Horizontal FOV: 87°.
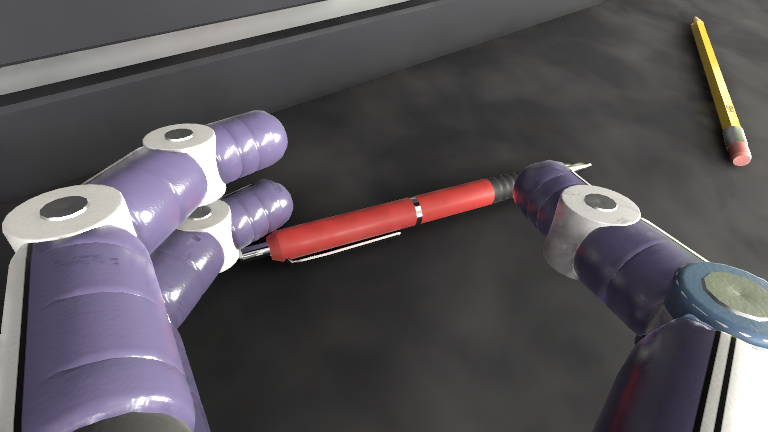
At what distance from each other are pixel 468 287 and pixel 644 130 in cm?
13.8

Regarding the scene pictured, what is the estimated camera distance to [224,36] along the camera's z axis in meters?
0.153

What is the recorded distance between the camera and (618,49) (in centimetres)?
25.5

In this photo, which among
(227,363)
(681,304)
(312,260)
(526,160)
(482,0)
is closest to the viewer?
(681,304)

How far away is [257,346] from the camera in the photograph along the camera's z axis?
0.110 m

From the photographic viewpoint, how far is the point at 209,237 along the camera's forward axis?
10.6cm

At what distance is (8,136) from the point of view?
4.84 inches

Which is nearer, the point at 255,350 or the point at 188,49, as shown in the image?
the point at 255,350

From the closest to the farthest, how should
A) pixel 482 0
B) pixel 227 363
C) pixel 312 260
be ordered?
pixel 227 363
pixel 312 260
pixel 482 0

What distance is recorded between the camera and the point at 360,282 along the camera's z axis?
0.415 feet

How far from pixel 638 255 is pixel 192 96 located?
0.497ft

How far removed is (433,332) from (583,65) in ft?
0.652

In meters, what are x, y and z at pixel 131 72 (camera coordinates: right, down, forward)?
(-0.085, -0.048, 0.136)

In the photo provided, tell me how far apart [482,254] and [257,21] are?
123 mm

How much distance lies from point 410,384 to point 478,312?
31 mm

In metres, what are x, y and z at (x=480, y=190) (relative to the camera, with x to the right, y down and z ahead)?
(0.035, -0.009, 0.145)

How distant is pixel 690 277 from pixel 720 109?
0.189m

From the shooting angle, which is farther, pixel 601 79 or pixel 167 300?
pixel 601 79

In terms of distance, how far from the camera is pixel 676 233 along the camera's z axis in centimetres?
15.4

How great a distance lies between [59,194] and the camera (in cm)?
7.4

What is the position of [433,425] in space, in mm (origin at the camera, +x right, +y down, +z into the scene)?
(12, 53, 102)

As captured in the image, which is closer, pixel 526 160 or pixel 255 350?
pixel 255 350

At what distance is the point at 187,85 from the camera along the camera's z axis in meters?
0.147
